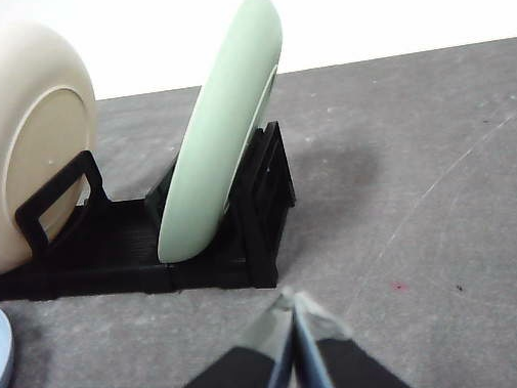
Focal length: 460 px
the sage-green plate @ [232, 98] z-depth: 24.5cm
